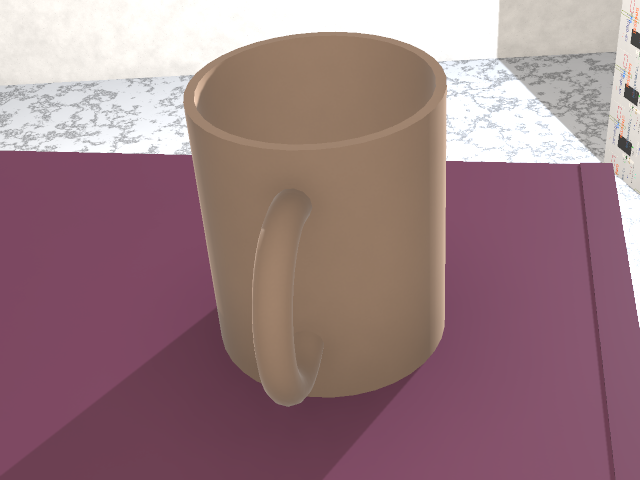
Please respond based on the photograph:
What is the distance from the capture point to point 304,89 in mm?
307

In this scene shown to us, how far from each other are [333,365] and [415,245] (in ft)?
0.142

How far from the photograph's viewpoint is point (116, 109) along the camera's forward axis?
346.0 cm

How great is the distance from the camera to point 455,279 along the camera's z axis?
33.1 cm

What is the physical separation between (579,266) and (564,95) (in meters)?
3.119

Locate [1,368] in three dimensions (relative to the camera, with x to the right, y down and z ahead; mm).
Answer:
(-102, 41, 309)

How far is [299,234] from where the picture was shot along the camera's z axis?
23.5 centimetres

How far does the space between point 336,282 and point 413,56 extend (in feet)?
0.237

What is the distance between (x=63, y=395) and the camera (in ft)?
0.973

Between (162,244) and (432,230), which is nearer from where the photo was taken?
(432,230)

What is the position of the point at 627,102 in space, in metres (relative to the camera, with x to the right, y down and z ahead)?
(0.870, -0.389, 2.725)

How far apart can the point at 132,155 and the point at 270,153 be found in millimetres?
189

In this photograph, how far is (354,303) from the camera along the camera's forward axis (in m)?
0.269

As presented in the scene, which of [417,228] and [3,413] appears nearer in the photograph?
[417,228]

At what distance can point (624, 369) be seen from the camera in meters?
0.289

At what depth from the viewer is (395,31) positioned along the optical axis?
354.2 cm

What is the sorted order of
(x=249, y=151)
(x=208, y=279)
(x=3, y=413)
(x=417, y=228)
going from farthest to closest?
(x=208, y=279)
(x=3, y=413)
(x=417, y=228)
(x=249, y=151)

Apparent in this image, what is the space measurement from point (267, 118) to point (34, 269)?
0.110 metres

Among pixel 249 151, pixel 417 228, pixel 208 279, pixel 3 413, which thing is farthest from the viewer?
pixel 208 279

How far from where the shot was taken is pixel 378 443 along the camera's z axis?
0.892ft

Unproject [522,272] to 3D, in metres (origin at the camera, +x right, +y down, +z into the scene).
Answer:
(0.070, 0.011, 0.332)

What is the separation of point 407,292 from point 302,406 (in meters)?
0.047

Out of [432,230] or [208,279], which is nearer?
[432,230]
